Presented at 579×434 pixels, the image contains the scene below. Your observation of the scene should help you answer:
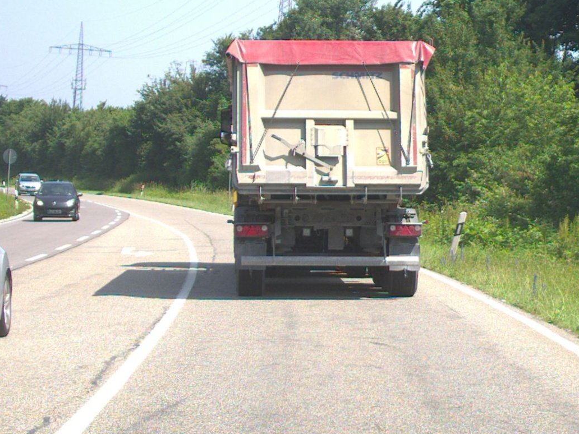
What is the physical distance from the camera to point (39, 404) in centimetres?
1313

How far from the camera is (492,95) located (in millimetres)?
65068

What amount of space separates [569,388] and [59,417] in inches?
162

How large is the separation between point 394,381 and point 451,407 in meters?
1.69

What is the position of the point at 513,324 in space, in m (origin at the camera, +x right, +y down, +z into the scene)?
(2.41, 1.15, 20.63)

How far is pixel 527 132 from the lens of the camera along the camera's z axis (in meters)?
63.2

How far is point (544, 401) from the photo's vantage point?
44.4 feet

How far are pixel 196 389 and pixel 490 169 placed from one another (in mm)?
48137

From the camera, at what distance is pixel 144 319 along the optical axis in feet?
68.8

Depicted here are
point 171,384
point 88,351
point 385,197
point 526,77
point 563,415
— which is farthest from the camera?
point 526,77

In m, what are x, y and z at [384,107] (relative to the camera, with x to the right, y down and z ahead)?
(1.20, -1.38, 24.34)

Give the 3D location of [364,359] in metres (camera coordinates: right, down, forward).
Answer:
(0.64, 1.22, 16.55)

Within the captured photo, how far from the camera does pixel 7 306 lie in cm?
1758

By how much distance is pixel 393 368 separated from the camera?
51.7 feet

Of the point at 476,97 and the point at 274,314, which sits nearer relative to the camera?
the point at 274,314

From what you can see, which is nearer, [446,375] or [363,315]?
[446,375]

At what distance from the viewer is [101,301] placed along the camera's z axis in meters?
24.0

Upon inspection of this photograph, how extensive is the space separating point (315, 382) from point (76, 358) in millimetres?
2713

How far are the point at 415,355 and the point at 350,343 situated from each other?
1.32m

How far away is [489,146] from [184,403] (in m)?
51.1

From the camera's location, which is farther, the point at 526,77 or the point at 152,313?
the point at 526,77

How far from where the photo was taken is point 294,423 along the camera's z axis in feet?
39.9

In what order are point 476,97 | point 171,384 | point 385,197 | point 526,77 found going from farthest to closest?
point 476,97 → point 526,77 → point 385,197 → point 171,384
